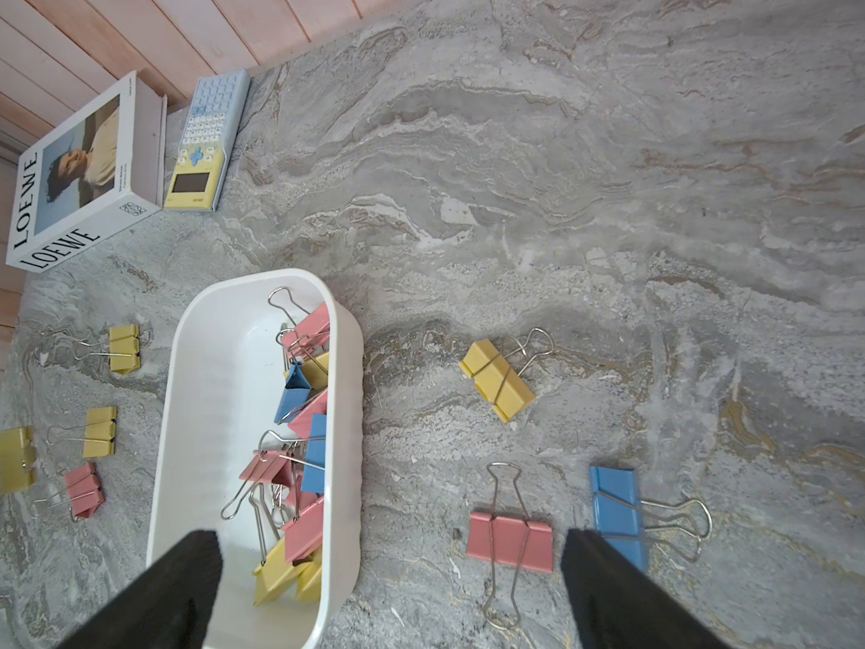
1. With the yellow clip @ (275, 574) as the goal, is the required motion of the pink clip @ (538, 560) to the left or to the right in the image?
Left.
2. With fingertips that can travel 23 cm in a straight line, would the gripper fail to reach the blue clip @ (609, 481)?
Nope.
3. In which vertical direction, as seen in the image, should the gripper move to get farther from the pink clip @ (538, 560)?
Up.
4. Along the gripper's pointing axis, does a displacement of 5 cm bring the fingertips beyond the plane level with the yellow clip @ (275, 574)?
Nope.
